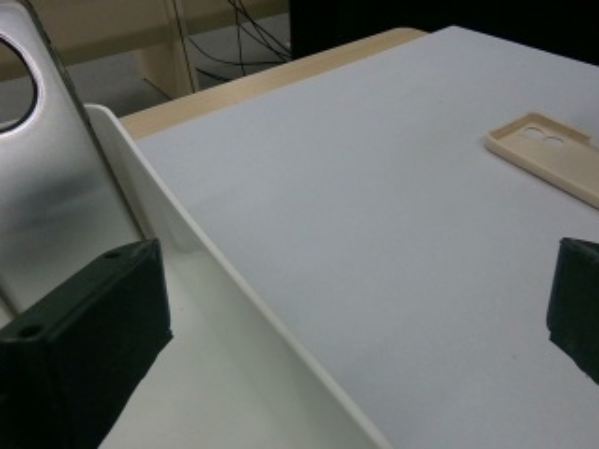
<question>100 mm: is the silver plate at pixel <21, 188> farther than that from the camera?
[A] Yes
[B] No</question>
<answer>A</answer>
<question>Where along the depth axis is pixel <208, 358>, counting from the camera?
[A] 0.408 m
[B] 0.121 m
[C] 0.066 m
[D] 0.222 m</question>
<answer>D</answer>
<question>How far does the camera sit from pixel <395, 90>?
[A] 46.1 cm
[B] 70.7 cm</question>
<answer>A</answer>
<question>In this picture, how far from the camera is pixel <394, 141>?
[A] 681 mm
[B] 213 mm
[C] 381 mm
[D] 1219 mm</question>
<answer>C</answer>
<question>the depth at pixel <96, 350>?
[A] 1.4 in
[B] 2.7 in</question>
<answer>B</answer>
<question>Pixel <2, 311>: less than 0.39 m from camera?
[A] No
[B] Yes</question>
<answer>B</answer>
